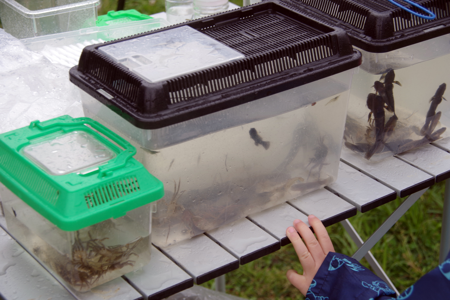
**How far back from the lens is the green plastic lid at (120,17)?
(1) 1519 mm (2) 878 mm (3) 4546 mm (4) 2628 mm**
1

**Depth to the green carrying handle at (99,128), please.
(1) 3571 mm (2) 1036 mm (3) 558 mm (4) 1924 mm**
2

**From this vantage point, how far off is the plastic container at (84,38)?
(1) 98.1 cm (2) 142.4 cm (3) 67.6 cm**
2

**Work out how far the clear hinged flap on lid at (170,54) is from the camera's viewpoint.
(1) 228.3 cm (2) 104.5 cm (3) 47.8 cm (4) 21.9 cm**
2

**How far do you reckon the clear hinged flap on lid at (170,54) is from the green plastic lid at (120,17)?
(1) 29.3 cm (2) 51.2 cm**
2

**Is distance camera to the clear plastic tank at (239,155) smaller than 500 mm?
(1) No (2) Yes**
1

